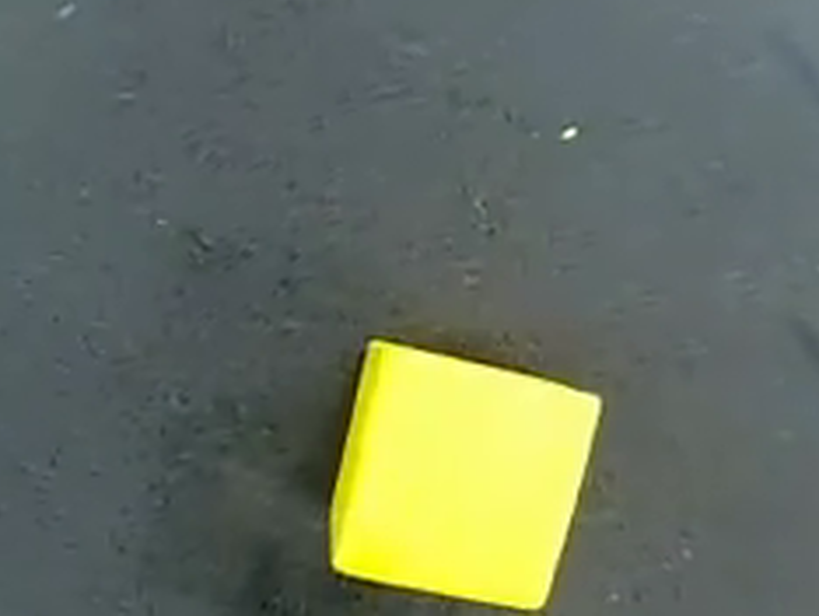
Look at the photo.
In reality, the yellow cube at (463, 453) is 3.1 cm wide.
